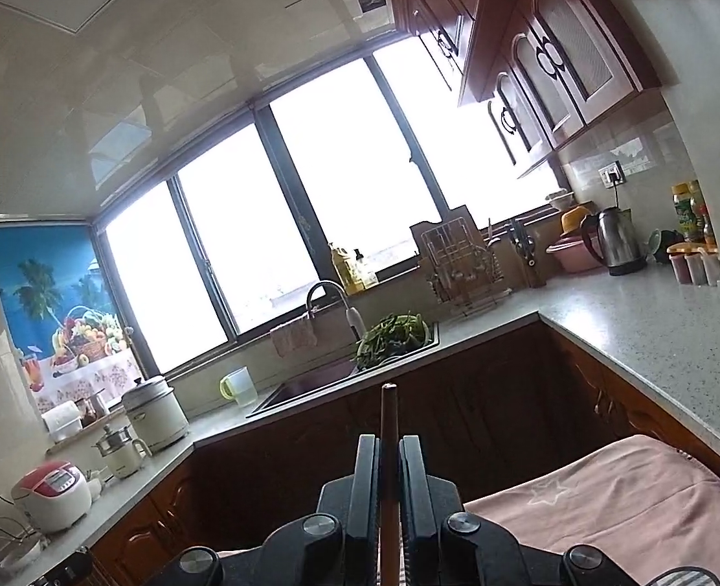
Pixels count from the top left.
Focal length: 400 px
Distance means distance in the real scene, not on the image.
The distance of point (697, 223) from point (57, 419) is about 8.3 feet.
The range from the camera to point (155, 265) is 7.6 feet.
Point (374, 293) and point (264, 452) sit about 2.8 feet from each other.
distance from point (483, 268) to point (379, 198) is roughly 2.4 feet
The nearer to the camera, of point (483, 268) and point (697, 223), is point (697, 223).
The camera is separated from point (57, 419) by 4.6 feet.
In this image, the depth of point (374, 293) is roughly 6.1 feet.
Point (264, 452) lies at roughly 4.7 feet from the camera.
